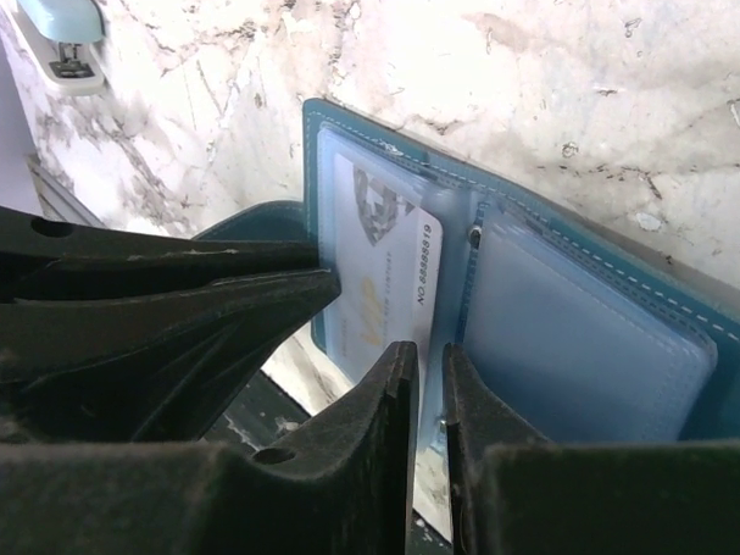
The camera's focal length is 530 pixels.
The card holder near (x=719, y=381) lies to the gripper's right.
